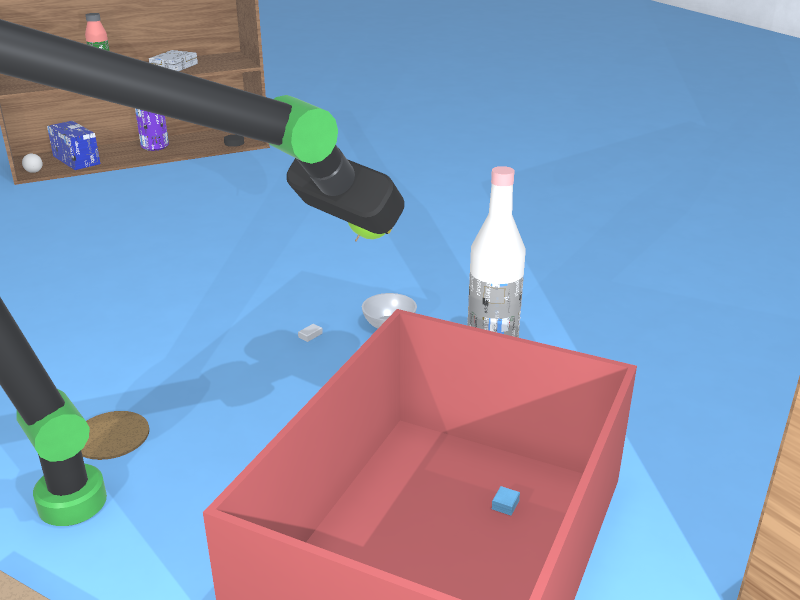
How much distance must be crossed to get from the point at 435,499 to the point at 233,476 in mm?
252

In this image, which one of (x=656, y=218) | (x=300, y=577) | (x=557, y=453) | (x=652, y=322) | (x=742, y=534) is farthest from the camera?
(x=656, y=218)

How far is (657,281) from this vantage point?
58.71 inches

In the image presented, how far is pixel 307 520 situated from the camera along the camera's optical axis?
938 millimetres

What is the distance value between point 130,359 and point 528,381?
615mm

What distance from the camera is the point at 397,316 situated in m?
1.053

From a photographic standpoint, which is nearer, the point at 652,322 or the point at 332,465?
the point at 332,465

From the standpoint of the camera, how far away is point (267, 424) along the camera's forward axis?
113.7 centimetres

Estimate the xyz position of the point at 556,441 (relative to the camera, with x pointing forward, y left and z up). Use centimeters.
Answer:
(104.2, -19.2, -17.4)

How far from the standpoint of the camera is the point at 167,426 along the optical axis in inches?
44.63

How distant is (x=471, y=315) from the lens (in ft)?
3.992

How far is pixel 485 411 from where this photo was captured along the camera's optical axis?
1.069m

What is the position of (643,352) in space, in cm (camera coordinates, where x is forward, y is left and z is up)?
(129.1, -37.1, -8.0)

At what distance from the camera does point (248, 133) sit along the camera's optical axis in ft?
2.862

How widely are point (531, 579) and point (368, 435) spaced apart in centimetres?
26.6

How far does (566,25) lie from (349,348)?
2487mm

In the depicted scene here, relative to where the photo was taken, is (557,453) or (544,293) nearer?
(557,453)
